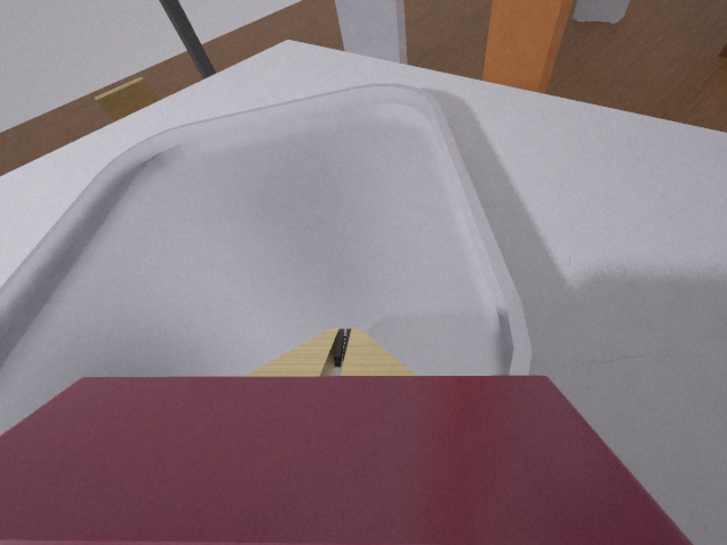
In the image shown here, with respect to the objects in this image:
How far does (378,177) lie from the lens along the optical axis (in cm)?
18.1

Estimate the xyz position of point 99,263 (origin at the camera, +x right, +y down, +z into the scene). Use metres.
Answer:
(-0.166, -0.005, 0.182)

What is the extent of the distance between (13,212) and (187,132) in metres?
0.166

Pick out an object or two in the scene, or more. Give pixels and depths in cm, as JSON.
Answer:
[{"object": "tray", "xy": [266, 252], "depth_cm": 16.0}]

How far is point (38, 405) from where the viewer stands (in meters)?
0.130

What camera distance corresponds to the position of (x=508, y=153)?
0.176m

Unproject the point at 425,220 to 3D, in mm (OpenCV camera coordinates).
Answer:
(33, -27, 152)

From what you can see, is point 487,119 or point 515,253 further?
point 487,119

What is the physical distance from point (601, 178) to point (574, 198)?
0.021 metres

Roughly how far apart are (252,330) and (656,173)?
21.4 centimetres

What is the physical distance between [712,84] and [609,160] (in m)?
1.992

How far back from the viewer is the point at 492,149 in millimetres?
182

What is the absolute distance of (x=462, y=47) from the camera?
203.8cm

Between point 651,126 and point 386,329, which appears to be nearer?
point 386,329

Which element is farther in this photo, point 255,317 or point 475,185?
point 475,185

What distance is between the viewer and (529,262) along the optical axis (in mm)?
130

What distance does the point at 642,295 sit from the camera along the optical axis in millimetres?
112

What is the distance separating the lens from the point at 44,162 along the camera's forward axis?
30.5cm
